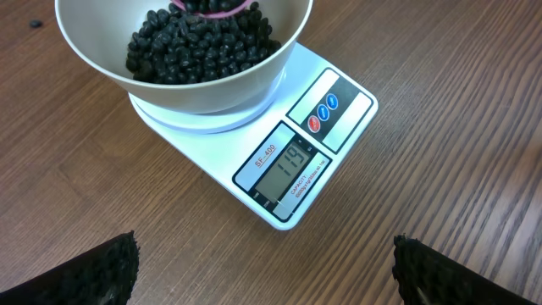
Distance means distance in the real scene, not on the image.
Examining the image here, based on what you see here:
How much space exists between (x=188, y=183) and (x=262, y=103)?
9.4 cm

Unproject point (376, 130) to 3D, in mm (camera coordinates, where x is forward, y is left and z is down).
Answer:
(263, -100, -22)

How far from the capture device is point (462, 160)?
25.6 centimetres

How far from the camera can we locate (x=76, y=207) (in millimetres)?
229

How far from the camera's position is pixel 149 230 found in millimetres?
224

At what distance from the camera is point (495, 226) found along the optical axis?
23.6 cm

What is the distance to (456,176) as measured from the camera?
9.87 inches

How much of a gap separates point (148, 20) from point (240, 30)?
0.083 m

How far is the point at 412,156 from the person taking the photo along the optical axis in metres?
0.256

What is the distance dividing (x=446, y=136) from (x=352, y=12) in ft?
0.568

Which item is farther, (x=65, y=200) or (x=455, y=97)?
(x=455, y=97)

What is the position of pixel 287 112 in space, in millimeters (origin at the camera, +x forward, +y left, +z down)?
(241, -14, -36)

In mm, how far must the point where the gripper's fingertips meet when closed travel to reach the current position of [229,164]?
134

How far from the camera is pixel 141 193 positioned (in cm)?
23.5

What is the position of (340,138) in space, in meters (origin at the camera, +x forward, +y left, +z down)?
(0.240, -0.060, -0.013)

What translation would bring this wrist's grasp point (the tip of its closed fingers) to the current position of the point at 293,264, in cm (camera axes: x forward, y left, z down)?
(12.4, -1.8, 5.5)

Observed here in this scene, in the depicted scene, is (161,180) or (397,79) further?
(397,79)

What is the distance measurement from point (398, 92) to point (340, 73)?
69 mm

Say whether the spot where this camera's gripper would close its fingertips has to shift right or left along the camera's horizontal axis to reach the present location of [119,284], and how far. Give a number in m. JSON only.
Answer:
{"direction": "left", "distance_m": 0.046}

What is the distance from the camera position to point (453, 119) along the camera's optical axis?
0.271 metres

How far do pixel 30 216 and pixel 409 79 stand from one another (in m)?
0.372

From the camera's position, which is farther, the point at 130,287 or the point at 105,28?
the point at 105,28

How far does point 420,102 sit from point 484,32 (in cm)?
13.4

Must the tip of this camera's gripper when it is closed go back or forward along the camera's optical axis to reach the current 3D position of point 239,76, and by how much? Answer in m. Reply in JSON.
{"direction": "forward", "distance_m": 0.060}

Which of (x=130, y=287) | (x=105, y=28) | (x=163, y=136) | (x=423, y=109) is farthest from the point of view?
(x=423, y=109)

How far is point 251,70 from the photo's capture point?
0.157 m

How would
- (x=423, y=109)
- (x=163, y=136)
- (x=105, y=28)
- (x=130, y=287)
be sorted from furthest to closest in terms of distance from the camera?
(x=423, y=109)
(x=163, y=136)
(x=105, y=28)
(x=130, y=287)
